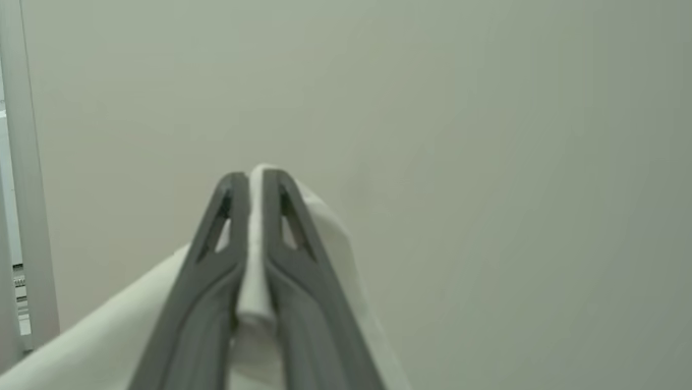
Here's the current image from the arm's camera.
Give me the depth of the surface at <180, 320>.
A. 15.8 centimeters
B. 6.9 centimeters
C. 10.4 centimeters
B
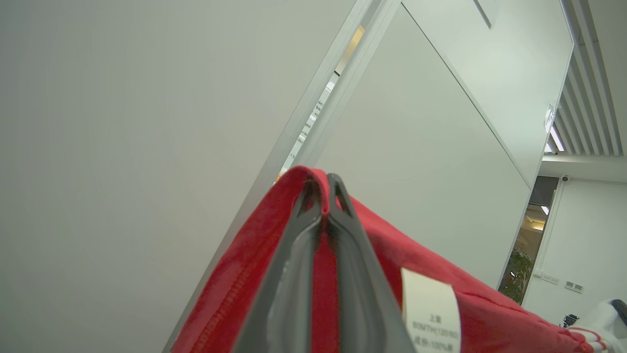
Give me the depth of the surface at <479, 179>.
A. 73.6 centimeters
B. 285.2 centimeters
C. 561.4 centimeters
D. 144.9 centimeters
A
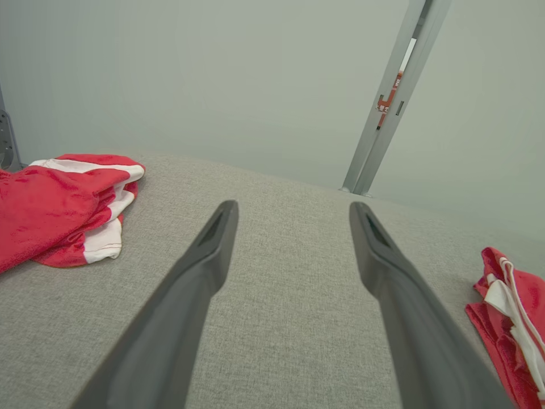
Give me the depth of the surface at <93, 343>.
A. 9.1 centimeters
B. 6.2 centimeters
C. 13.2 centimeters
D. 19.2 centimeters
D
